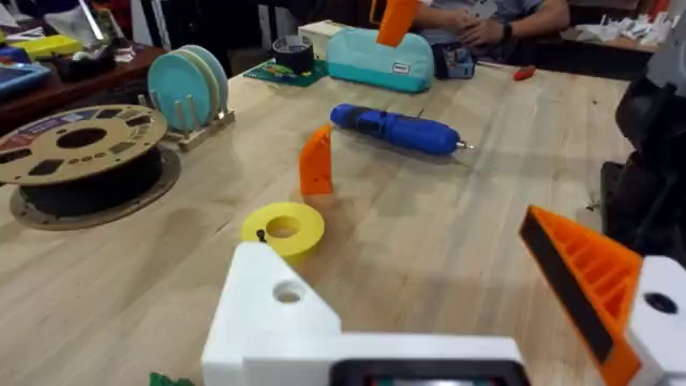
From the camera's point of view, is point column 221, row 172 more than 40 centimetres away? yes
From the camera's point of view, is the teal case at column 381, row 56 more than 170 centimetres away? no
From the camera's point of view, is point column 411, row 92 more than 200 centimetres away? no
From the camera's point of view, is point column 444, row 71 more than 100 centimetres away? no
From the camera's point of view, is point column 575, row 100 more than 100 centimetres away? no
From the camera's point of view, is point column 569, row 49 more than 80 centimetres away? yes
